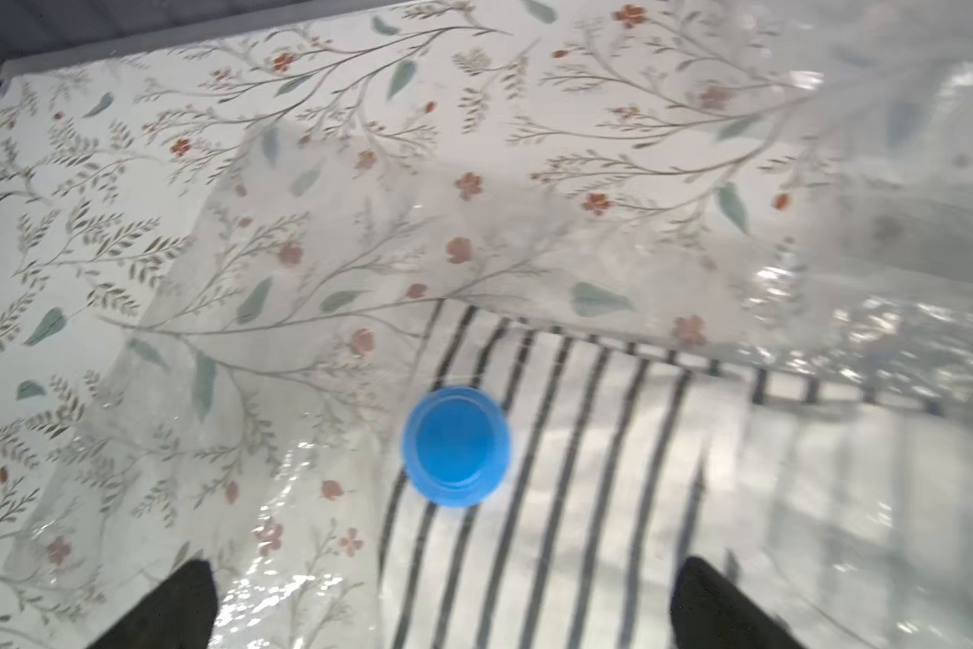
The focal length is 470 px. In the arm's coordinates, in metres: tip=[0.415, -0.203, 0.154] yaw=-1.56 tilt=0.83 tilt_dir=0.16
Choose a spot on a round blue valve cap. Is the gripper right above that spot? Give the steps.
Round blue valve cap: at (457, 433)
Where the gripper would land: (490, 535)
Offset right in the image ≈ -0.011 m
Offset up in the image ≈ 0.041 m
Image right, in the arm's axes = (cos(yaw), sin(yaw)) = (cos(-1.56), sin(-1.56)) = (0.011, -1.000)
Image up, in the arm's axes = (-sin(yaw), cos(yaw)) = (1.000, 0.011)
Move = offset right * image right + offset up * image up = -0.011 * (0.011, -1.000) + 0.041 * (1.000, 0.011) = (0.041, 0.011) m
New position = tip + move = (0.415, -0.203) + (0.041, 0.011) = (0.456, -0.192) m
Distance to move = sqrt(0.041^2 + 0.011^2) = 0.042 m
Lined up (within 0.02 m)? 0.042 >= 0.02, so no
